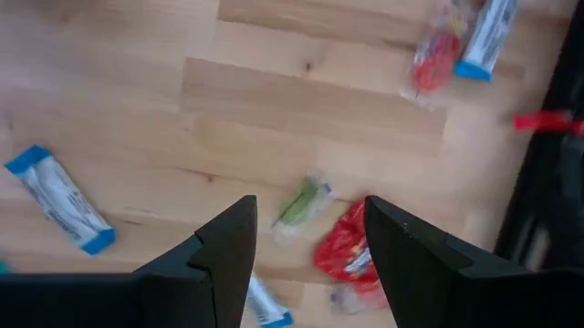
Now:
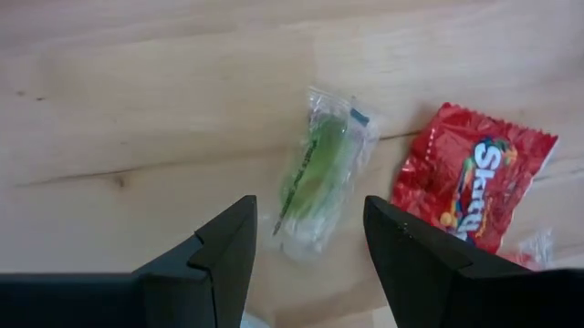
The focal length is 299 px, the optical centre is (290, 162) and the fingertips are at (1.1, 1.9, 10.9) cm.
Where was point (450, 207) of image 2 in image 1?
[358, 243]
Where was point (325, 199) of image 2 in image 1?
[299, 219]
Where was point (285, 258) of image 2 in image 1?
[271, 239]
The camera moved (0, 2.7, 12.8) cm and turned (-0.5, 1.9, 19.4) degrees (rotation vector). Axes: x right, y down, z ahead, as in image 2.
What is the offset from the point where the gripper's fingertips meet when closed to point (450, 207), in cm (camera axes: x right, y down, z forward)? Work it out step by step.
In image 1: (358, 243)
Lens distortion: small
With the camera's turn undone = (358, 243) rotated by (0.5, -1.9, -19.4) degrees = (370, 214)
Disparity in x = 370 - 450 = -80 px
Pixels from centre = 370 - 290 = 80 px
Depth = (focal length * move right - pixels from centre * move ahead) / disparity = (299 * 0 - 80 * 12.8) / (-80) = (0 - 1024) / (-80) = -1024 / (-80) = 12.8 cm
Right of the camera = (x - centre x) * depth / focal length = (450 - 290) * 12.8 / 299 = 6.8 cm
Down from the camera = (y - centre y) * depth / focal length = (207 - 162) * 12.8 / 299 = 1.9 cm
Offset = (right, down, depth) - fingertips = (6.8, 1.9, 12.8) - (1.1, 1.9, 10.9) = (5.7, 0.0, 1.9) cm
Between the fingers? no
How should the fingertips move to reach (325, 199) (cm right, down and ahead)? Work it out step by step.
In image 1: (299, 219)
Lens distortion: small
With the camera's turn undone = (299, 219) rotated by (0.5, -1.9, -19.4) degrees = (307, 212)
Disparity in x = 307 - 325 = -18 px
Pixels from centre = 307 - 290 = 17 px
Depth = (focal length * move right - pixels from centre * move ahead) / disparity = (299 * 0 - 17 * 12.8) / (-18) = (0 - 217.6) / (-18) = -217.6 / (-18) = 12.1 cm
Right of the camera = (x - centre x) * depth / focal length = (325 - 290) * 12.1 / 299 = 1.4 cm
Down from the camera = (y - centre y) * depth / focal length = (199 - 162) * 12.1 / 299 = 1.5 cm
Offset = (right, down, depth) - fingertips = (1.4, 1.5, 12.1) - (1.1, 1.9, 10.9) = (0.3, -0.4, 1.2) cm
Between the fingers? maybe
